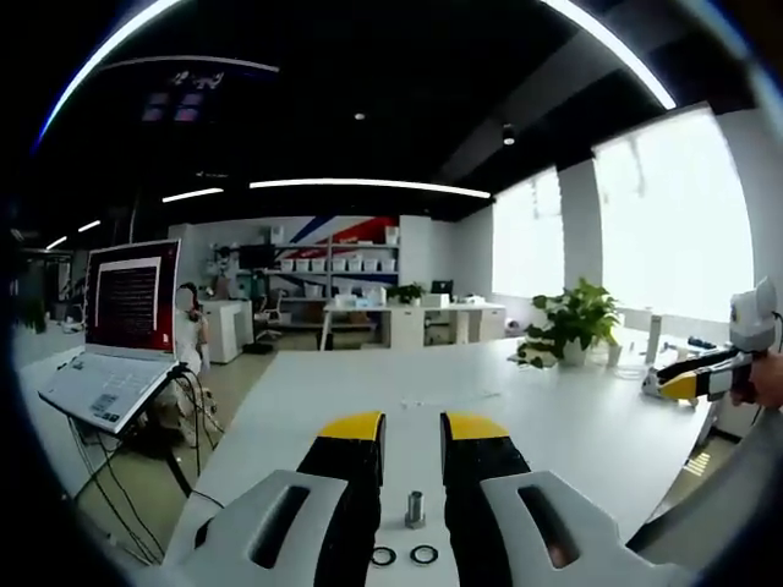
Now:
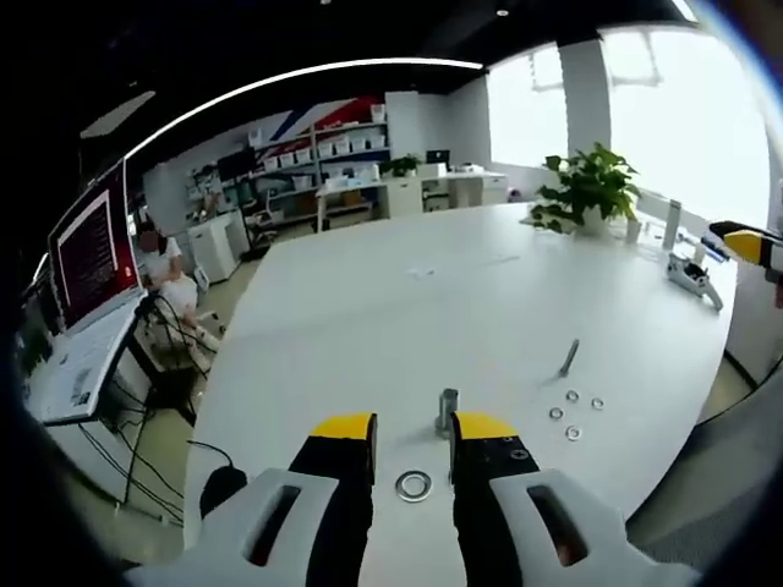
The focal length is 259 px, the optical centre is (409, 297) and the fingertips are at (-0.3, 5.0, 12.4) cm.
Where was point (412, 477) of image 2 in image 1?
[381, 551]
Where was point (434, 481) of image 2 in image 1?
[399, 556]
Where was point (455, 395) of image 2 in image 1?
[420, 496]
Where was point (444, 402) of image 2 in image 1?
[412, 501]
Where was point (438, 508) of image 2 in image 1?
[400, 573]
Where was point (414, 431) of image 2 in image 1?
[386, 520]
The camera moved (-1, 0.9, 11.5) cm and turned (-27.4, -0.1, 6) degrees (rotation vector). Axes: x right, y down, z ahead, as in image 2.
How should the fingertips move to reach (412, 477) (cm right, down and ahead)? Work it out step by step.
In image 1: (381, 551)
Lens distortion: too large to triangulate
Depth by eye ≈ 22.2 cm
Right of the camera ≈ 0.3 cm
Down from the camera ≈ 18.7 cm
Offset = (right, down, depth) - fingertips = (0.3, 18.7, 22.2) - (-0.3, 5.0, 12.4) = (0.6, 13.7, 9.8) cm
Between the fingers? no
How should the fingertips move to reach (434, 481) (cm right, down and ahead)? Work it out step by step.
In image 1: (399, 556)
Lens distortion: too large to triangulate
Depth by eye ≈ 21.6 cm
Right of the camera ≈ 2.6 cm
Down from the camera ≈ 18.9 cm
Offset = (right, down, depth) - fingertips = (2.6, 18.9, 21.6) - (-0.3, 5.0, 12.4) = (2.9, 13.9, 9.2) cm
Between the fingers? no
